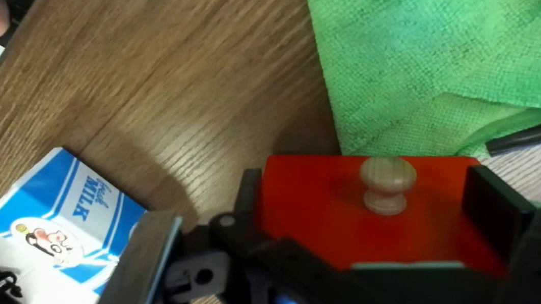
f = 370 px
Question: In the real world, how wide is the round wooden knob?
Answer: around 0.8 inches

